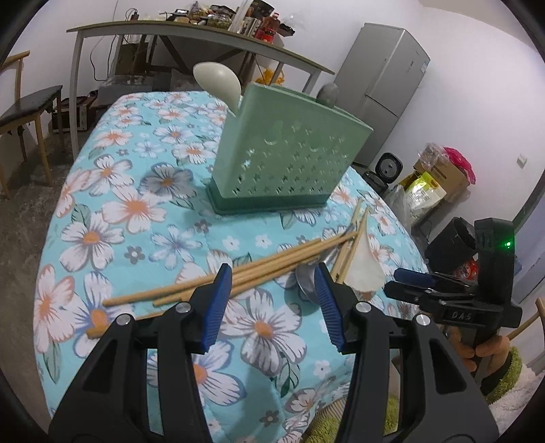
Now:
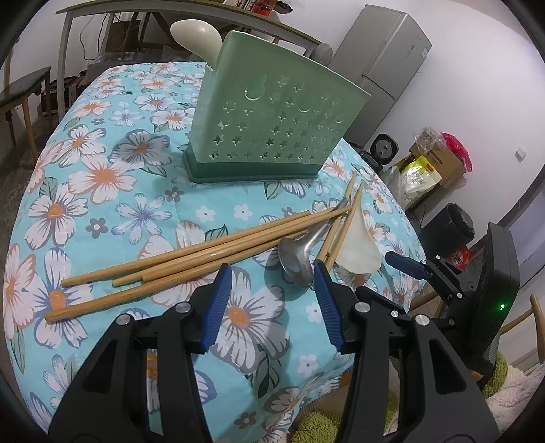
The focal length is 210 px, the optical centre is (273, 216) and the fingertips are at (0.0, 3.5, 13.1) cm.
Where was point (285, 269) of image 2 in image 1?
[302, 289]
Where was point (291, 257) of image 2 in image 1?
[306, 279]
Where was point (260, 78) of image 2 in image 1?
[277, 124]
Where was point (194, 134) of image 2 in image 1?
[218, 172]
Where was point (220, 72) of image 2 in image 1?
[243, 121]
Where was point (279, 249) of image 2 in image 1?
[296, 273]
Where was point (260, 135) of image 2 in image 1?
[276, 172]
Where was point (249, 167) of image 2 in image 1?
[267, 200]
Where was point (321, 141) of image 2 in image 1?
[329, 173]
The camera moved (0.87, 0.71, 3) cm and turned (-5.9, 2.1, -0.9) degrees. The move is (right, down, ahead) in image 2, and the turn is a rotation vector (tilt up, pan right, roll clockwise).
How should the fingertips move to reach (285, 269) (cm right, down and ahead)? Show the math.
In image 1: (302, 289)
Lens distortion: small
Without the rotation = (302, 289) rotated by (5.9, -2.1, 0.9) degrees = (293, 266)
Disparity in x = 293 − 285 = 8 px, too small to triangulate
Estimated depth ≈ 14.5 cm
Right of the camera = (x − centre x) × depth ÷ focal length = (285 − 273) × 14.5 ÷ 210 = 0.8 cm
Down from the camera = (y − centre y) × depth ÷ focal length = (269 − 216) × 14.5 ÷ 210 = 3.7 cm
Offset = (right, down, depth) − fingertips = (0.8, 3.7, 14.5) − (0.0, 3.5, 13.1) = (0.8, 0.2, 1.4) cm
Is that point where the fingertips would close? maybe
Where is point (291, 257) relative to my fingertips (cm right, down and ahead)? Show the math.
In image 1: (306, 279)
Lens distortion: small
Without the rotation = (306, 279) rotated by (5.9, -2.1, 0.9) degrees = (297, 256)
Disparity in x = 297 − 291 = 6 px, too small to triangulate
Estimated depth ≈ 16.0 cm
Right of the camera = (x − centre x) × depth ÷ focal length = (291 − 273) × 16.0 ÷ 210 = 1.4 cm
Down from the camera = (y − centre y) × depth ÷ focal length = (257 − 216) × 16.0 ÷ 210 = 3.1 cm
Offset = (right, down, depth) − fingertips = (1.4, 3.1, 16.0) − (0.0, 3.5, 13.1) = (1.4, -0.4, 2.9) cm
Is that point where the fingertips would close? no
